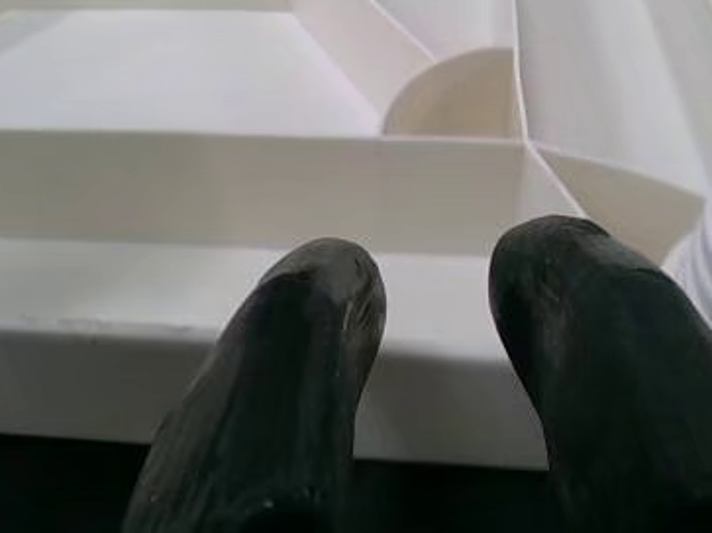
Query: The spot at pixel (161, 492) — depth in cm?
Result: 6
Query: Give me the depth of the spot at pixel (283, 330). (in cm)
Result: 7
Query: From the spot at pixel (161, 492), how far is the spot at pixel (552, 179) in cm?
Result: 11
